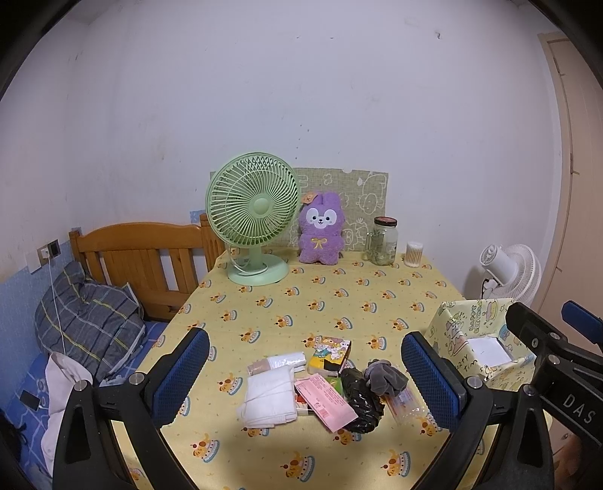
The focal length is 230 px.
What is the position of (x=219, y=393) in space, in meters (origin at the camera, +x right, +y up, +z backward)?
(-0.124, -0.191, -0.287)

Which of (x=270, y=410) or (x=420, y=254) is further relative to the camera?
(x=420, y=254)

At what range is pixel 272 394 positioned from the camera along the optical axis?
25.7 centimetres

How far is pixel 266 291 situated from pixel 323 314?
0.533 feet

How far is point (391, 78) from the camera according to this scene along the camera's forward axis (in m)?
0.546

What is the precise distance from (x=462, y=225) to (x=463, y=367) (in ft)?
2.347

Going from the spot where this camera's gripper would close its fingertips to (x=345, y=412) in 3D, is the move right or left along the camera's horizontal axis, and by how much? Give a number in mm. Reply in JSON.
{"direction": "right", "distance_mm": 51}

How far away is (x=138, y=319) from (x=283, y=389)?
82.9cm

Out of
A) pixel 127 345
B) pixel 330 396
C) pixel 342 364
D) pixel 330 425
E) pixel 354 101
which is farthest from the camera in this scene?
pixel 127 345

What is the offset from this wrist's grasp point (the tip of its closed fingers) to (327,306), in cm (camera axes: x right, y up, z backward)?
(5.2, -6.0, -37.0)

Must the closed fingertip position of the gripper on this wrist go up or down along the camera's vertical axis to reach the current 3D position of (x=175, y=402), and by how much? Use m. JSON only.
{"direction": "down", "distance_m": 0.019}

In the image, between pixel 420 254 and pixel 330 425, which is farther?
pixel 420 254

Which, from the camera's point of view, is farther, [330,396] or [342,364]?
[342,364]

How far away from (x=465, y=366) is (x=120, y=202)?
117.7 centimetres

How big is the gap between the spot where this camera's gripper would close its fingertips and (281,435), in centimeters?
21.0

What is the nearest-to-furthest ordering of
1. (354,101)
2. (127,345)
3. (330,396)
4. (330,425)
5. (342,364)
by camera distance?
(330,425)
(330,396)
(342,364)
(354,101)
(127,345)

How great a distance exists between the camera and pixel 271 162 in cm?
45.5

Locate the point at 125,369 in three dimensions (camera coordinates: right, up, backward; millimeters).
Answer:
(-658, -391, -598)

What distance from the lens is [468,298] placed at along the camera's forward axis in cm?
87.2

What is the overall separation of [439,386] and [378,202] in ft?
2.418

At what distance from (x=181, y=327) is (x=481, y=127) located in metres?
1.149

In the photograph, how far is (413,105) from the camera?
0.581m

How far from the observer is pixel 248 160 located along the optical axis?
431mm

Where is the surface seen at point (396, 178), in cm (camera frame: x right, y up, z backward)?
(30.8, 28.3, -69.3)

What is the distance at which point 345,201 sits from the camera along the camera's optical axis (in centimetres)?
73.5

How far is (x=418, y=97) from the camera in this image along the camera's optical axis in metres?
0.566

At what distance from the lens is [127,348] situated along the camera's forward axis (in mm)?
647
